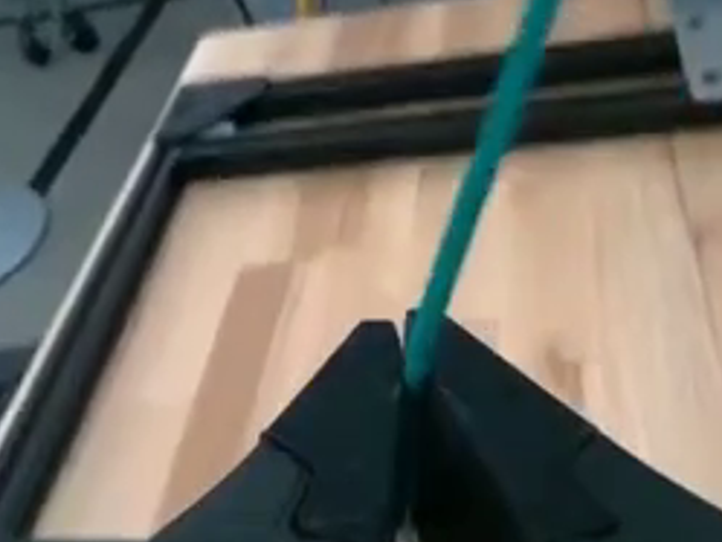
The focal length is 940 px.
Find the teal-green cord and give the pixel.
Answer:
[508,105]

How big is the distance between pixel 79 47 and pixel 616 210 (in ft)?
7.58

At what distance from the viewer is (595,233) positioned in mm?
439

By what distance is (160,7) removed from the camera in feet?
8.42

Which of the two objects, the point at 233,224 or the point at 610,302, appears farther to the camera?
the point at 233,224

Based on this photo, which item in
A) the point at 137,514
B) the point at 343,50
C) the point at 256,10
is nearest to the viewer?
the point at 137,514

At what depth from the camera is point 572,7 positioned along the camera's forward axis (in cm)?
57.4

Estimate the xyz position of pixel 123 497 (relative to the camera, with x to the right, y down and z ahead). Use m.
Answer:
(-0.097, 0.092, 0.387)

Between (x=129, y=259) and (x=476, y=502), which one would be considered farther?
(x=129, y=259)

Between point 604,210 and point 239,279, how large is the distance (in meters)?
0.18

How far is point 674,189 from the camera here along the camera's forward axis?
44.8 cm

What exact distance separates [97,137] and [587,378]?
6.277 ft

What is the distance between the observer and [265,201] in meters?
0.51

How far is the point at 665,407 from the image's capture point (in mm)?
362

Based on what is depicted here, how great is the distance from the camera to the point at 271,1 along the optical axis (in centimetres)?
239.6

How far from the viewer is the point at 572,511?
64 mm

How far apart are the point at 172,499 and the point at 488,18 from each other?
35.8 cm

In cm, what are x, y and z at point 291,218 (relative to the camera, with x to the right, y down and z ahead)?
(-3.7, -2.8, 49.8)
